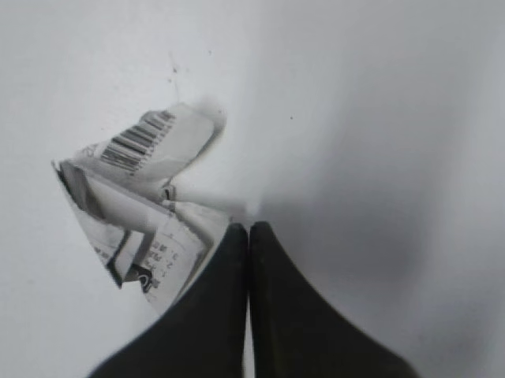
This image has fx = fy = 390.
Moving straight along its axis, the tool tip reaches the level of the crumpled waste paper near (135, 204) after 33 mm.
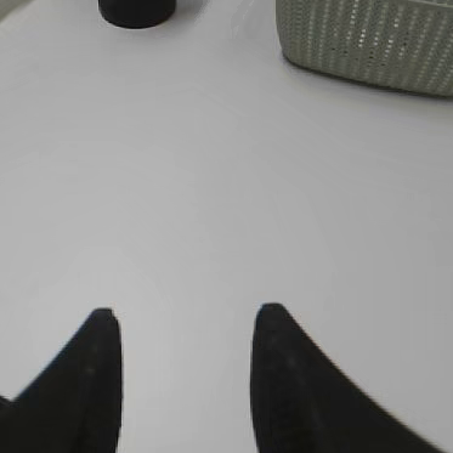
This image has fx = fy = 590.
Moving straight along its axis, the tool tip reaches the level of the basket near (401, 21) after 375 mm.
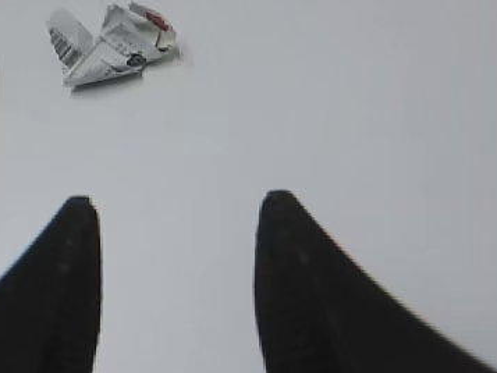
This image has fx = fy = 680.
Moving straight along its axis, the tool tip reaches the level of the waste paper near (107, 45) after 311 mm.
